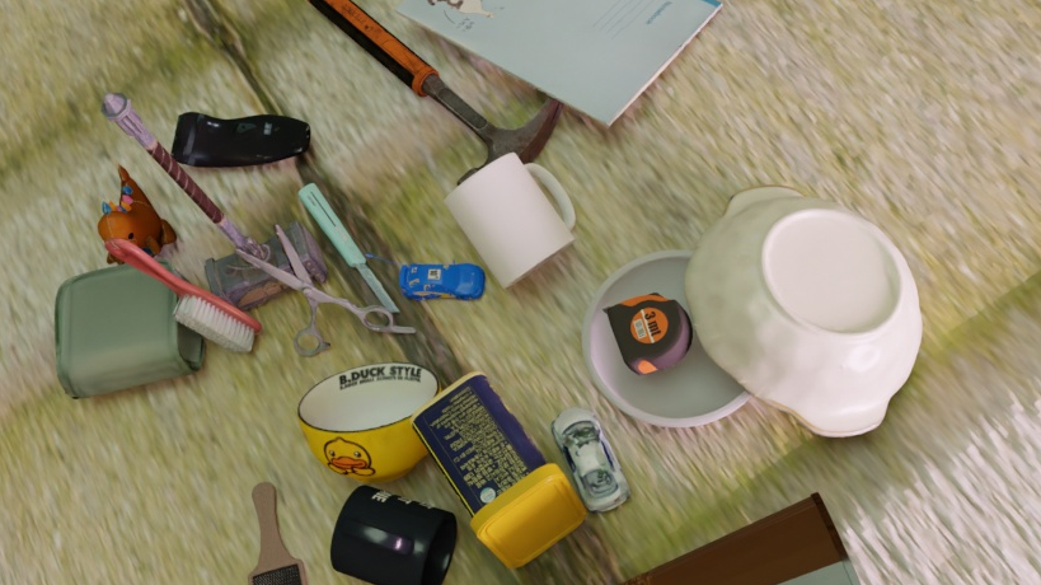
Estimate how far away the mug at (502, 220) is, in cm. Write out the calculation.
Edges: (481, 166), (547, 259)
Physical span across the view ≈ 9.7 cm
Span in the image = √((547 − 481)² + (259 − 166)²) = 114 px
Focal length ≈ 1170 px
Distance from the camera = focal length × physical span / span in the image = 1170 × 9.7 / 114 = 99.6 cm
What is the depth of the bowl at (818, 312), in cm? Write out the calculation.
Edges: (699, 241), (911, 372)
Physical span across the view ≈ 19.0 cm
Span in the image = √((911 − 699)² + (372 − 241)²) = 249 px
Distance from the camera = focal length × physical span / span in the image = 1170 × 19.0 / 249 = 89.3 cm
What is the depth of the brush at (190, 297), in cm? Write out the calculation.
Edges: (106, 248), (255, 339)
Physical span across the view ≈ 15.1 cm
Span in the image = √((255 − 106)² + (339 − 248)²) = 175 px
Distance from the camera = focal length × physical span / span in the image = 1170 × 15.1 / 175 = 101.0 cm
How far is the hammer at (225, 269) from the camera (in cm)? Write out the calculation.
Edges: (103, 111), (327, 274)
Physical span across the view ≈ 22.4 cm
Span in the image = √((327 − 103)² + (274 − 111)²) = 277 px
Distance from the camera = focal length × physical span / span in the image = 1170 × 22.4 / 277 = 94.6 cm
